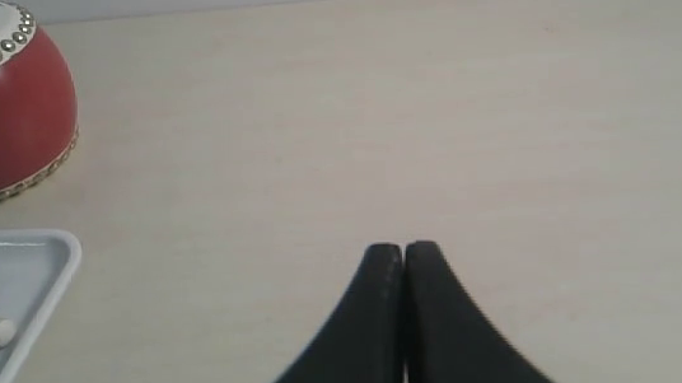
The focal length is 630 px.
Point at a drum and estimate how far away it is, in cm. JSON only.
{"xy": [32, 96], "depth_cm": 42.3}
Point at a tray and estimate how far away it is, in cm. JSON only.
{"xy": [32, 261], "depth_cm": 37.7}
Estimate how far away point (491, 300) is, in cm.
33.9
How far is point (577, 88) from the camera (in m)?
0.512
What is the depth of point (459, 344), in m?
0.081
